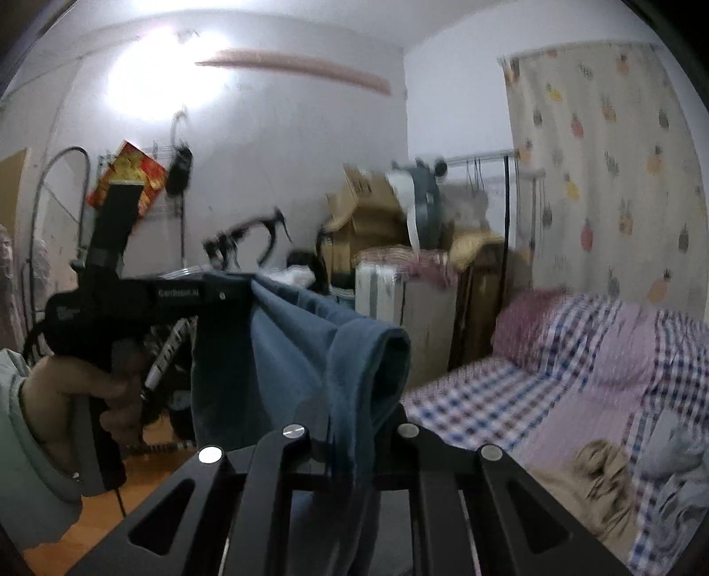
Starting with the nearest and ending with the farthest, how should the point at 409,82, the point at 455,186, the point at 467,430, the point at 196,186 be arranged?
the point at 467,430, the point at 196,186, the point at 455,186, the point at 409,82

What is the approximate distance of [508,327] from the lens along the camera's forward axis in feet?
3.22

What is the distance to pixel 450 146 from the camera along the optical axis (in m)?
1.62

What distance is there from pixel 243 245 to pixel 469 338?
54.24 inches

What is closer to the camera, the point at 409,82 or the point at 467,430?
the point at 467,430

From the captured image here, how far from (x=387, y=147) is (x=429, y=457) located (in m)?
2.22

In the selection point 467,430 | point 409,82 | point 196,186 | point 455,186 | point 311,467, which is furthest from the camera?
point 409,82

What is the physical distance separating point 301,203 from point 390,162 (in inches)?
32.22

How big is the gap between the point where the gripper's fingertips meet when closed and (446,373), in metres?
1.25

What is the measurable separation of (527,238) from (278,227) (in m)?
1.48

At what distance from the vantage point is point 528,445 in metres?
0.48

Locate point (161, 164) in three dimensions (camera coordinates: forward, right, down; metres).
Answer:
(1.173, -1.131, -0.859)

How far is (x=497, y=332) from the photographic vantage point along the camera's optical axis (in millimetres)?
1033

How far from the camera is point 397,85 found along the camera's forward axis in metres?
1.76

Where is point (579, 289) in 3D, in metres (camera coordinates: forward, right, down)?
(1.001, 1.151, -0.086)

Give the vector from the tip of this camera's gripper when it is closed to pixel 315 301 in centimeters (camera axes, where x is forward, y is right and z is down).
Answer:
(2.9, -2.1, -4.0)

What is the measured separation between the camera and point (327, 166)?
166.7 cm

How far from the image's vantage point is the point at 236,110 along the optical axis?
1301 mm

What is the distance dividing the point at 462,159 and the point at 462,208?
37.7cm

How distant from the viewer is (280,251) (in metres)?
1.64

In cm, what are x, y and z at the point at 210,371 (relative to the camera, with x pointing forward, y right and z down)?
(15.9, -9.2, 4.3)

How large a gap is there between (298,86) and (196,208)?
1.14 metres

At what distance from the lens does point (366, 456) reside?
0.07 m

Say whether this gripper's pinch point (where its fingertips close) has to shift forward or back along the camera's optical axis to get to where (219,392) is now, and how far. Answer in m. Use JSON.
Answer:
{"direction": "forward", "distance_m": 0.028}

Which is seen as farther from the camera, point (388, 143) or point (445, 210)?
point (388, 143)

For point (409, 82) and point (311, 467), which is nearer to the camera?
point (311, 467)

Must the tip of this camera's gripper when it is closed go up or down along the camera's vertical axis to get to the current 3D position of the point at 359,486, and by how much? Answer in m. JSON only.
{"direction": "down", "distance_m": 0.019}
